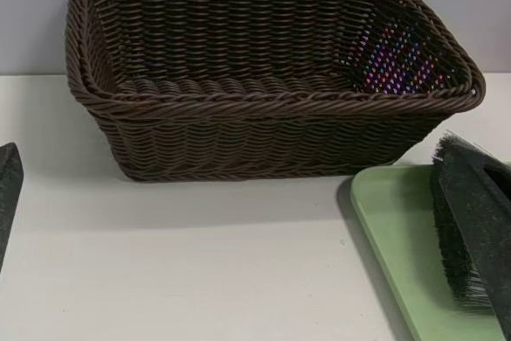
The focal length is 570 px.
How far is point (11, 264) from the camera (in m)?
0.381
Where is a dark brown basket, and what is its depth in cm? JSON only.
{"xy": [272, 75], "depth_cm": 55.5}
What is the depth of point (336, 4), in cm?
52.3
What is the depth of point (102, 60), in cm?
47.8
